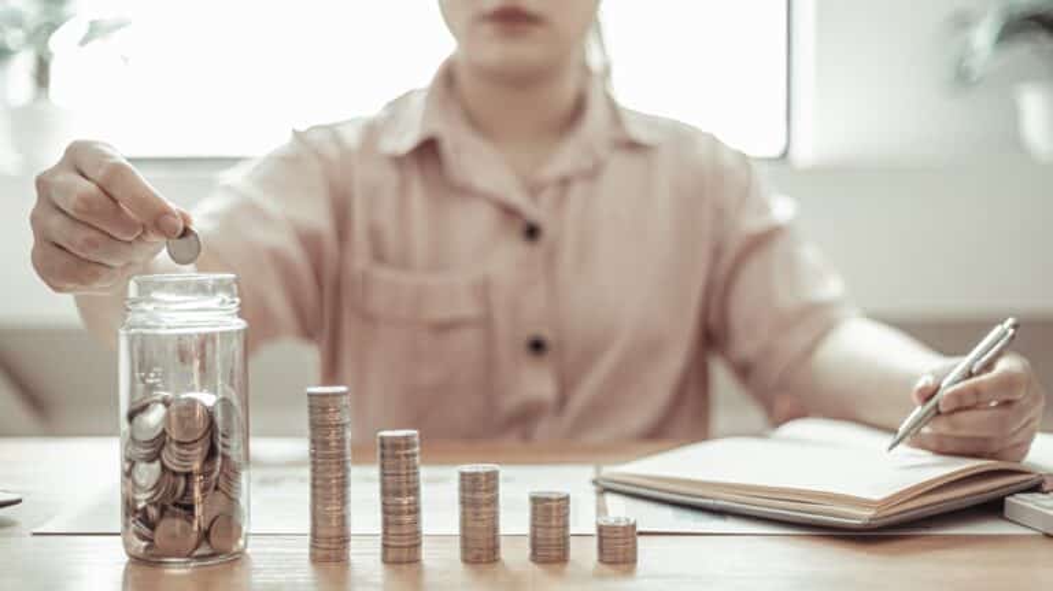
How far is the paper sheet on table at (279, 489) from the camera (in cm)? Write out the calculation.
Edges: (73, 496), (595, 492)
Real size ≈ 32.0 cm
Size in the image = √((595 - 73)² + (496 - 492)²) = 522 px
Focal length ≈ 2210 px
Distance from the camera = focal length × real size / size in the image = 2210 × 32.0 / 522 = 135.5 cm
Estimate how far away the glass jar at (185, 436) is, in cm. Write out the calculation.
Edges: (185, 273), (183, 562)
Real size ≈ 15.6 cm
Size in the image = √((185 - 183)² + (562 - 273)²) = 289 px
Distance from the camera = focal length × real size / size in the image = 2210 × 15.6 / 289 = 119.3 cm
